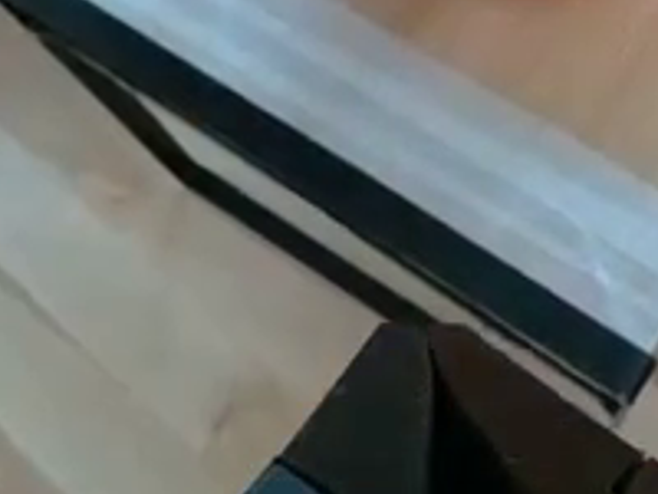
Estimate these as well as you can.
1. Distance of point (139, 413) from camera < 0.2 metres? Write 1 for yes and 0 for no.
0
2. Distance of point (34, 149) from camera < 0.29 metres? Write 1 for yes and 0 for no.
0
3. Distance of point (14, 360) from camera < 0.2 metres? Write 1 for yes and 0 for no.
0
